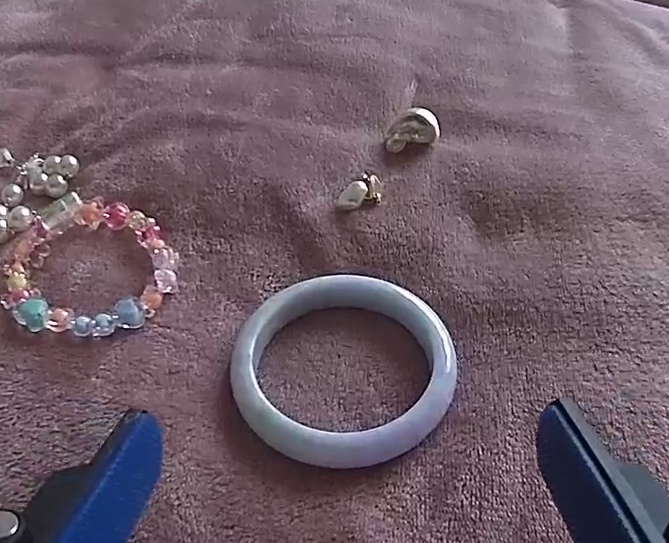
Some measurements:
**What depth would a depth sensor at the camera report for the pearls at 13,193 (metres)?**
0.236 m

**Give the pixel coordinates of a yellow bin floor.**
no yellow bin floor in view

**What's the distance to the earrings at 413,129 from the camera position (metres)?**
0.254 m

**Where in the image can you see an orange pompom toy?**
can't see any orange pompom toy

